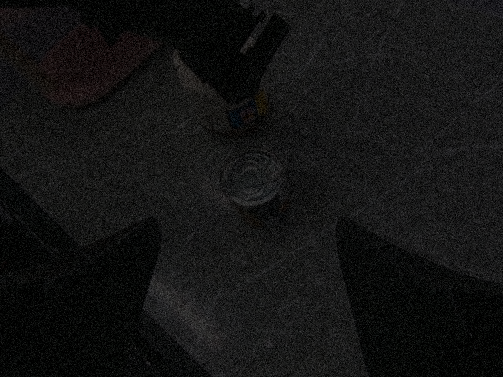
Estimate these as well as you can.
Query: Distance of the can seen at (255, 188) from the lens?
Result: ~34.6 cm.
